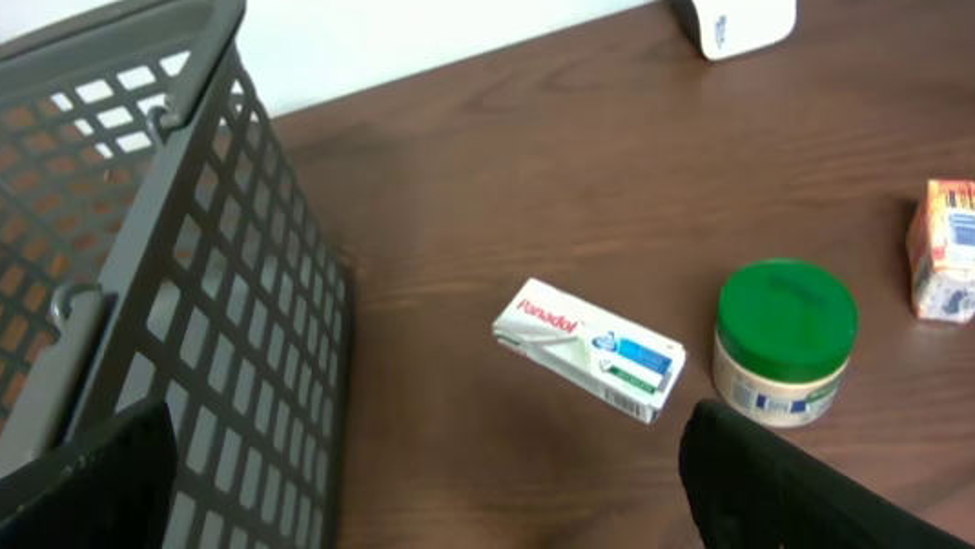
<question>To reach the small orange box at pixel (948, 254), which vertical direction in the picture must the white Panadol box at pixel (620, 360) travel?
1: down
2: up</question>
<answer>2</answer>
<question>The green-lidded jar is fixed in place; which horizontal direction should the small orange box at pixel (948, 254) be shifted to reach it?
1: right
2: left</question>
<answer>2</answer>
<question>Is the white Panadol box at pixel (620, 360) wider than 2 cm in width?
1: Yes
2: No</question>
<answer>1</answer>
<question>To get the small orange box at pixel (948, 254) over to the white Panadol box at pixel (620, 360), would it have to go right or left in the image?
1: left
2: right</question>
<answer>1</answer>
